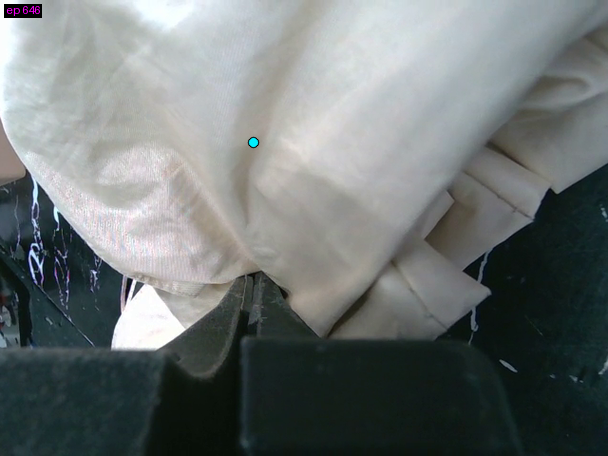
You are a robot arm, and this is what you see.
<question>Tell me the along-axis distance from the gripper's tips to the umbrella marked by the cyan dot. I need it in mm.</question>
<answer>10 mm</answer>
